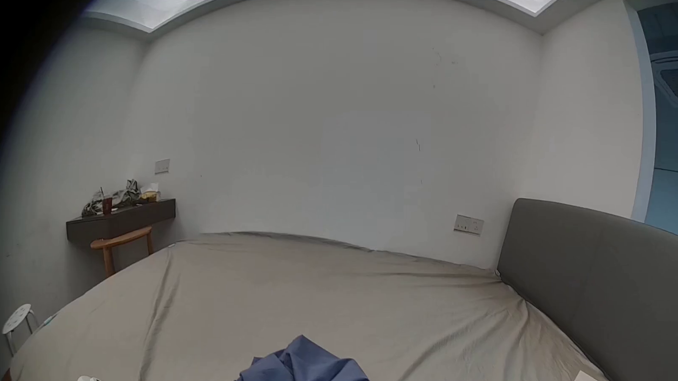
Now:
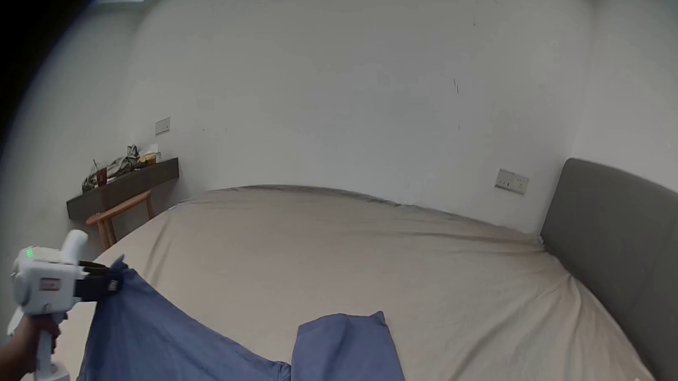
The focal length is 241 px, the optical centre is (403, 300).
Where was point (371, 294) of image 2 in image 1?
[351, 316]
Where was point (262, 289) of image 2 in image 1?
[268, 313]
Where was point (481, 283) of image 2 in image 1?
[438, 308]
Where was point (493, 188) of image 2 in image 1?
[452, 231]
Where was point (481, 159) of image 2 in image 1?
[440, 207]
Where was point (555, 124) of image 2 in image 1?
[504, 170]
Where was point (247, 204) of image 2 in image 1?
[242, 248]
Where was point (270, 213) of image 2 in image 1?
[264, 256]
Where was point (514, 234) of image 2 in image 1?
[472, 269]
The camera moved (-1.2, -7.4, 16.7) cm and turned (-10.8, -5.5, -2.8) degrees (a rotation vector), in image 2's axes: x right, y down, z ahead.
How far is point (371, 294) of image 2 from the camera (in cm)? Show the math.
Match in image 1: (351, 316)
Lens distortion: small
Without the rotation = (351, 316) rotated by (10.8, 5.5, 2.8) degrees = (375, 269)
Shift in y = 269 − 294 = -25 px
Pixels from centre = 269 − 300 = -31 px
Depth = (focal length × move down − pixels from centre × move ahead) / shift = (241 × (-7.4) − (-31) × 16.7) / (-25) = (-1783.4 − (-517.7)) / (-25) = -1265.7 / (-25) = 50.6 cm
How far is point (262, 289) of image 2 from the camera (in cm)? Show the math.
Match in image 1: (268, 313)
Lens distortion: too large to triangulate
Depth ≈ 45.9 cm
